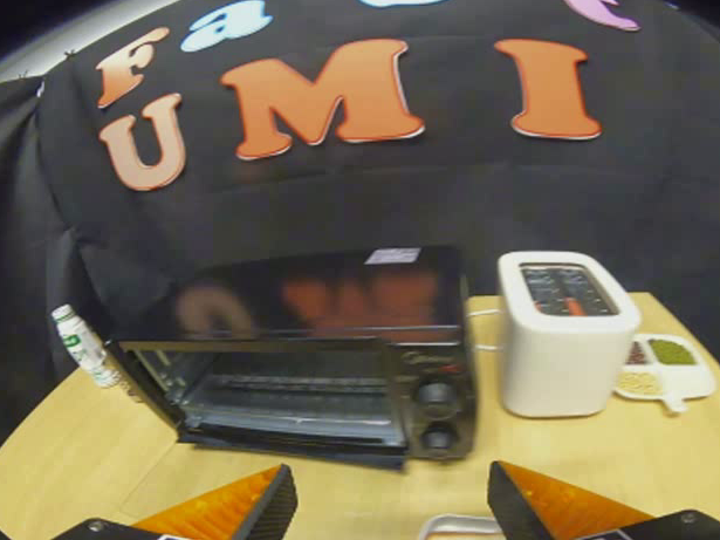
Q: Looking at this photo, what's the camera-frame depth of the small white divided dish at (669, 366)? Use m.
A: about 0.372 m
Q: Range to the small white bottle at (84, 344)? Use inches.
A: about 23.3 in
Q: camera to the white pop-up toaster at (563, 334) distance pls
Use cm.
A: about 29.3 cm
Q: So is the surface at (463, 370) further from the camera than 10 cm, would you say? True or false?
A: true
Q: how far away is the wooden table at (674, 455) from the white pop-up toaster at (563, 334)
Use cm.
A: about 21.2 cm
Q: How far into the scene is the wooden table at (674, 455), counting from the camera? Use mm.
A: about 249 mm
